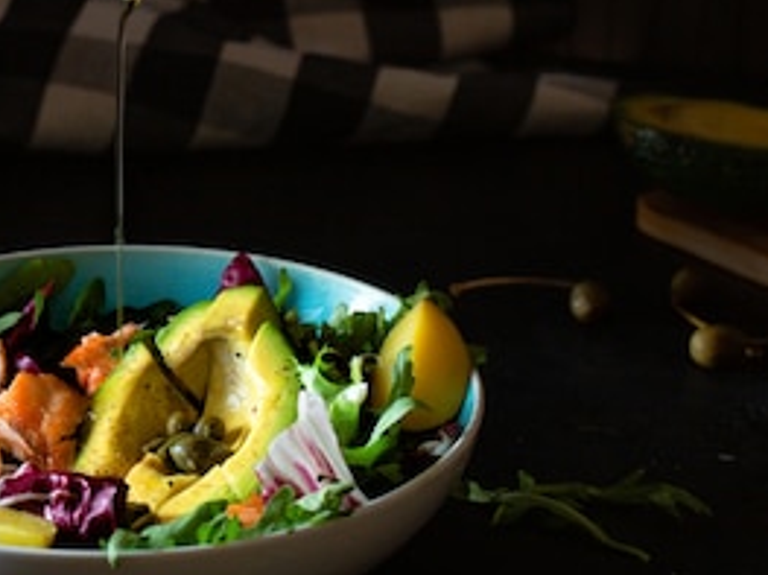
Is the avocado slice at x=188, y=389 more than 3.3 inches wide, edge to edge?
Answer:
Nope
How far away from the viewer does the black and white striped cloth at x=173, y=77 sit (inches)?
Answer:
55.9 inches or so.
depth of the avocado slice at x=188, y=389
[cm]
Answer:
Somewhere near 104.3 centimeters.
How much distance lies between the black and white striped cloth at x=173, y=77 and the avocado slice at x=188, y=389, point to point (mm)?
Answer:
Looks like 384 millimeters.
